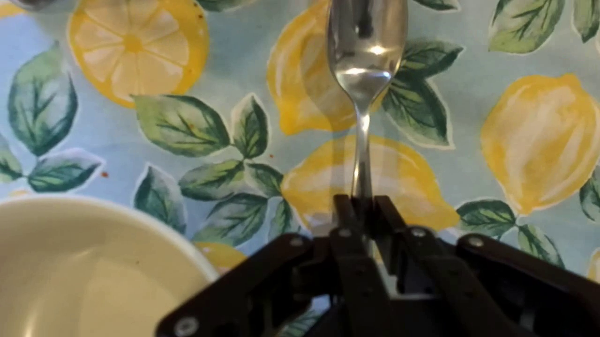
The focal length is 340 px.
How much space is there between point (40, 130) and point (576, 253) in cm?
29.7

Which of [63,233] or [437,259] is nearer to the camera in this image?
[437,259]

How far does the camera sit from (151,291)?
16.8 cm

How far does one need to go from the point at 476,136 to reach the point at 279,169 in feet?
0.36

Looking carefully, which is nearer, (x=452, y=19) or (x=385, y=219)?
(x=385, y=219)

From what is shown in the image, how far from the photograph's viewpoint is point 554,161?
19.1 centimetres

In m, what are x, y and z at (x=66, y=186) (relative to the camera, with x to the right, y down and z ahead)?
(-0.123, 0.009, 0.180)

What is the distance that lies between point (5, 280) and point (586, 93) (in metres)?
0.31

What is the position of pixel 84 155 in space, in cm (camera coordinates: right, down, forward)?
(-11.5, -0.7, 18.1)

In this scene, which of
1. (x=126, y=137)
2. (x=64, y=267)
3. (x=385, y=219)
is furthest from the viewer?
(x=126, y=137)

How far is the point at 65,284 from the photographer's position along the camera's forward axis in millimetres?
163

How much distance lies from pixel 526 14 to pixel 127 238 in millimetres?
245

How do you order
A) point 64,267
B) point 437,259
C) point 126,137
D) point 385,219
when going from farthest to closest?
point 126,137 > point 64,267 > point 385,219 > point 437,259

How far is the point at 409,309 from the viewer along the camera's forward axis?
86mm

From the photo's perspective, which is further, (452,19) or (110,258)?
(452,19)

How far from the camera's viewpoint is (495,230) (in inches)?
7.39

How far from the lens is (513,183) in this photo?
0.623 ft

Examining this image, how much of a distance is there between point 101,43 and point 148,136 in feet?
0.19

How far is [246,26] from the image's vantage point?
190mm

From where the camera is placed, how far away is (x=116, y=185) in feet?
0.59

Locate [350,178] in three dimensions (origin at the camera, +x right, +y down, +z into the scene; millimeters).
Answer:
(27, 5, 187)

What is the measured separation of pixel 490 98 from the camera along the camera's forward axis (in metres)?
0.19
